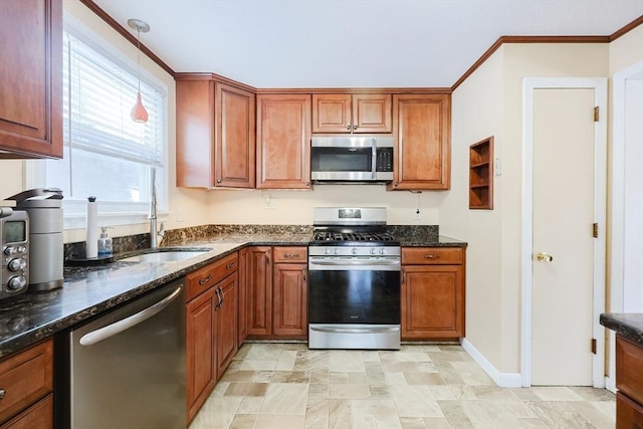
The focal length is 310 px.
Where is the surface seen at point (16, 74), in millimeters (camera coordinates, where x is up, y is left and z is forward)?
(429, 936, 946)

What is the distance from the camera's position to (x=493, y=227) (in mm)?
2154

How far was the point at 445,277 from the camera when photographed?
263 cm

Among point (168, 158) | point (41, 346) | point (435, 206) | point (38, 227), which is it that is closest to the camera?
point (41, 346)

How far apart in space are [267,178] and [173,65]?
1189mm

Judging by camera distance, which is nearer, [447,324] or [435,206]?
[447,324]

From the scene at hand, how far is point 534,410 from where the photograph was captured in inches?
71.9

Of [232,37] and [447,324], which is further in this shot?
[447,324]

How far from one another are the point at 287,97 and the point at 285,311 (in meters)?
1.97

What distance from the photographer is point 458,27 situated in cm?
192

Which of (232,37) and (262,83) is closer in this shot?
(232,37)

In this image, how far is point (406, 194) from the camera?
10.6 feet

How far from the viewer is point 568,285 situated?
203 centimetres

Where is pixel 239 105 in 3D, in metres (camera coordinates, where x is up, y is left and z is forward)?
(1.00, 0.75, 2.83)

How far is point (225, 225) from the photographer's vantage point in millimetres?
3273

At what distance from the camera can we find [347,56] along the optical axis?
7.55 ft

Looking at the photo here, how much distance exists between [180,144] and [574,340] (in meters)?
3.29

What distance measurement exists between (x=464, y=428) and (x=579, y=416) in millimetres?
711

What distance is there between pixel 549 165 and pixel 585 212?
389 mm

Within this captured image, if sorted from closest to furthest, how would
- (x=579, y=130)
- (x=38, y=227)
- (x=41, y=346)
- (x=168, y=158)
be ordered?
(x=41, y=346), (x=38, y=227), (x=579, y=130), (x=168, y=158)

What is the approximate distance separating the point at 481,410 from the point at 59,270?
2243mm

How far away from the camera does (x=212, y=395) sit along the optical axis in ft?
6.43

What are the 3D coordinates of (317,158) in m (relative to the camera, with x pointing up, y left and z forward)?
(0.53, 0.03, 2.92)
